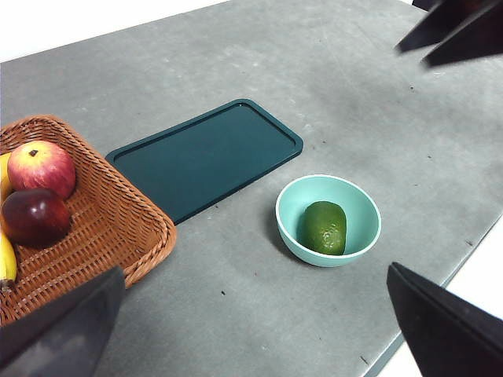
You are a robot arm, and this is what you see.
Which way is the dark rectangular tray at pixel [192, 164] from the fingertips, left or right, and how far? 3.8 inches to the left
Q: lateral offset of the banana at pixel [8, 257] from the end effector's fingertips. 10.1 inches to the left
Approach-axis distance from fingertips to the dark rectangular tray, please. 15.6 inches
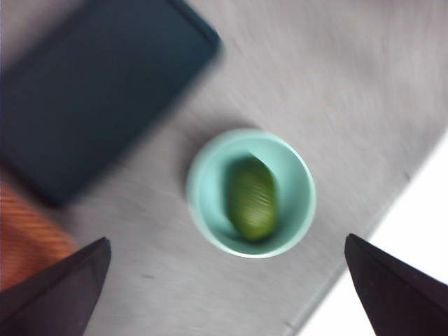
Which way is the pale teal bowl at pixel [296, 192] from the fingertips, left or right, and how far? 2.7 inches to the right
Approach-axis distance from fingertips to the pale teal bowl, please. 7.6 inches
